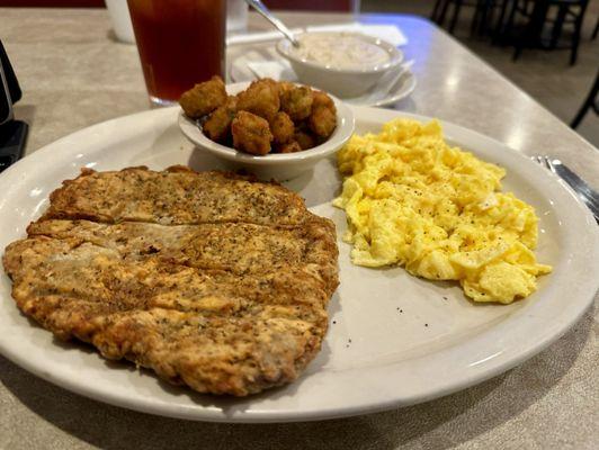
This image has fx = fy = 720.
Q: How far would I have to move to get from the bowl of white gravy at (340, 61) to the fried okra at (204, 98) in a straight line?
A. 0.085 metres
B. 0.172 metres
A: B
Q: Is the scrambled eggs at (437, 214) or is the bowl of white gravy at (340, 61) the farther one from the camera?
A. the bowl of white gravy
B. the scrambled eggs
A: A
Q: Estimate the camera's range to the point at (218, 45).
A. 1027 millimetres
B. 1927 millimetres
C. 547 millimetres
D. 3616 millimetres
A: C
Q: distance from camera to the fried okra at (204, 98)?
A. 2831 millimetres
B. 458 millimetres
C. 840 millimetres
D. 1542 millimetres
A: B
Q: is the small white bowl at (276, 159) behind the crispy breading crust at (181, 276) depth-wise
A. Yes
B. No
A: A
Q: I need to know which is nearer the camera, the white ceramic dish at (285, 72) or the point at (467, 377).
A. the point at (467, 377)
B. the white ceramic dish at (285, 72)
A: A
